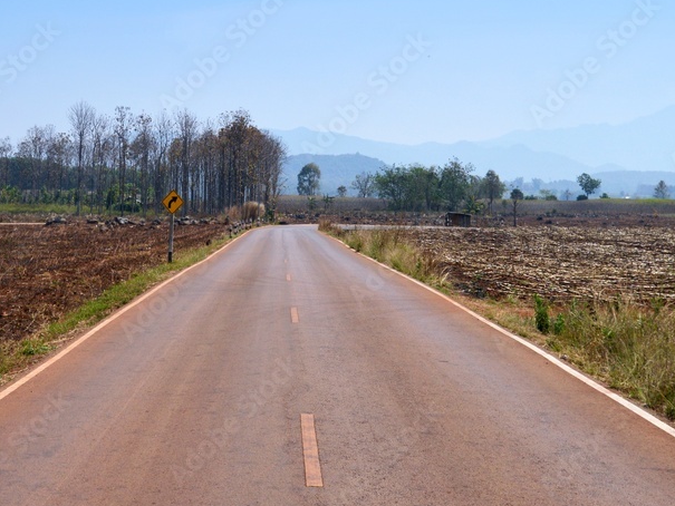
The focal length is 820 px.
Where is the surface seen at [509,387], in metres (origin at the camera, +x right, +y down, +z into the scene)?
(2.25, 1.77, 10.86)

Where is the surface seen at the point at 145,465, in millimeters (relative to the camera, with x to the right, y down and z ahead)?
(-1665, 1846, 6978)

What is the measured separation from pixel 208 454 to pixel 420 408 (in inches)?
116

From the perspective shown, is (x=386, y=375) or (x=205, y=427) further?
(x=386, y=375)

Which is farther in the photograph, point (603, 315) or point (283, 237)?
point (283, 237)

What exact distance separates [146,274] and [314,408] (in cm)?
1786

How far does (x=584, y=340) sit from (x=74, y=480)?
10091 millimetres

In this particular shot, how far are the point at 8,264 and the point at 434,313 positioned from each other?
60.7ft

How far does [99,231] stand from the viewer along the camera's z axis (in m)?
62.9

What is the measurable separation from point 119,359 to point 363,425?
16.1ft

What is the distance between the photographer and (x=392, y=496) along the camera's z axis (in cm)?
638

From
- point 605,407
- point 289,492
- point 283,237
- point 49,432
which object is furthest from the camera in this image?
point 283,237

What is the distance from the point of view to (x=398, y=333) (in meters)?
15.3

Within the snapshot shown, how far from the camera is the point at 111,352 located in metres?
12.6

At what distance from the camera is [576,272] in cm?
3337

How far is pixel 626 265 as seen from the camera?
37.6 metres

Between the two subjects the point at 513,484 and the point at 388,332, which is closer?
the point at 513,484

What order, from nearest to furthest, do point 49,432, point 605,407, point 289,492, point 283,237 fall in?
point 289,492 < point 49,432 < point 605,407 < point 283,237

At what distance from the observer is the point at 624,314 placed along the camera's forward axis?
1476 cm

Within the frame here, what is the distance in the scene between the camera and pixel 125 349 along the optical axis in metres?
12.9

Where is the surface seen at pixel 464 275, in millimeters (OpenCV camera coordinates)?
(4689, 858, 30634)

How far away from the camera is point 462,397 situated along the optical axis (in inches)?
398

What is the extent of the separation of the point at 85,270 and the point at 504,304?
15311 mm
